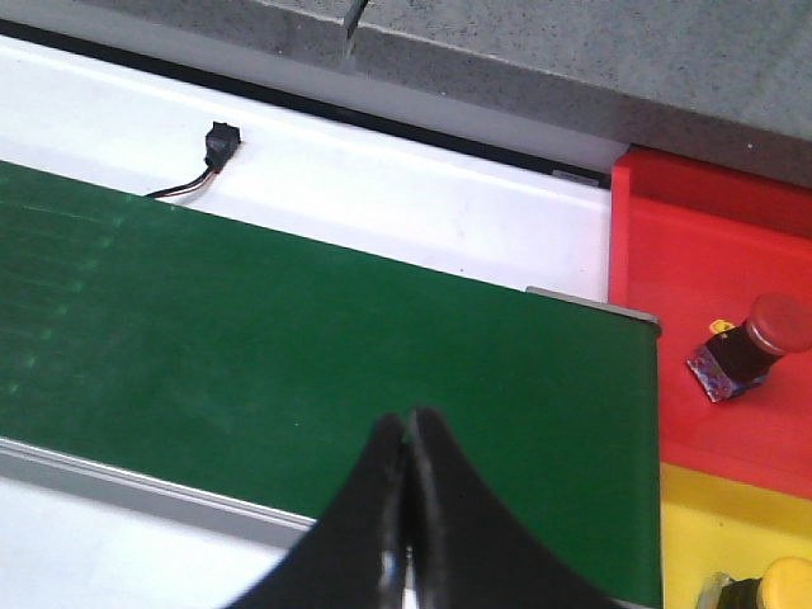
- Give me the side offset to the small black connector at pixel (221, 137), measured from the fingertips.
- It comes to 141 millimeters to the left.
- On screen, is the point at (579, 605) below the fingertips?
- Yes.
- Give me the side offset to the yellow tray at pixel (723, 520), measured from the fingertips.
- It comes to 179 millimeters to the right.
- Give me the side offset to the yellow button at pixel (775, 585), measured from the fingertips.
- It comes to 158 millimeters to the right.
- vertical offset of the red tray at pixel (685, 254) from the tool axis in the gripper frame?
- The gripper's vertical error to the red tray at pixel (685, 254), expressed in its own frame, is 71 millimeters down.
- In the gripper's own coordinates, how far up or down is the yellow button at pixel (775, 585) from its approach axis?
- Move 145 millimeters down.
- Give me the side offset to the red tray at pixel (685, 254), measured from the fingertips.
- It comes to 209 millimeters to the right.
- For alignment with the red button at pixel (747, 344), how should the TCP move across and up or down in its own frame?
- Move 196 millimeters to the right and 88 millimeters down.
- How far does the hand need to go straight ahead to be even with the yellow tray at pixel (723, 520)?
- I'd say 194 millimeters.
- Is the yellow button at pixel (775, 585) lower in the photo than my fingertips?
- Yes.
